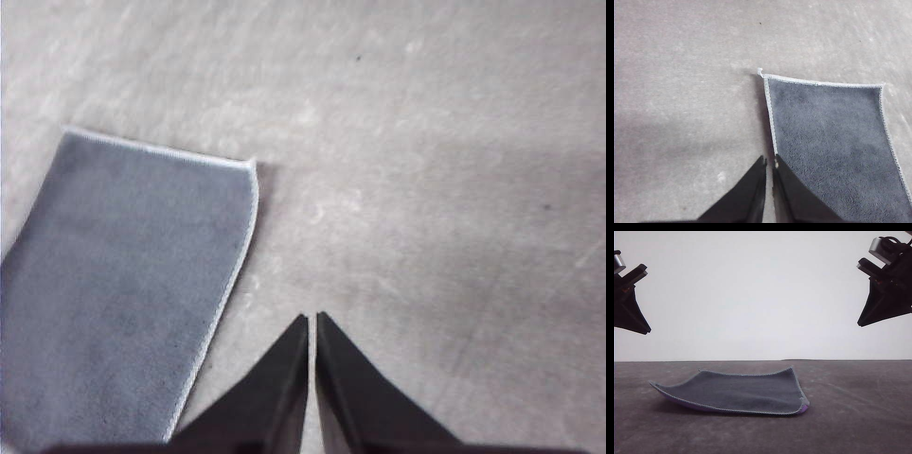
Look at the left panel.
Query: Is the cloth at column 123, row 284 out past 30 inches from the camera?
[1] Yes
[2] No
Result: 2
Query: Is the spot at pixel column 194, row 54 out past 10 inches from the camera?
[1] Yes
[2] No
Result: 1
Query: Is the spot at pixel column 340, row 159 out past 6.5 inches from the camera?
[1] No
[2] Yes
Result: 2
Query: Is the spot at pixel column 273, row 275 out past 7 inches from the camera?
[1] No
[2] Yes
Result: 2
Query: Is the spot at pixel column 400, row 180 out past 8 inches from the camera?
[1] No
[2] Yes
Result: 2
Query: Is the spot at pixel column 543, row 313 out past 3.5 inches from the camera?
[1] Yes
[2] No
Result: 1
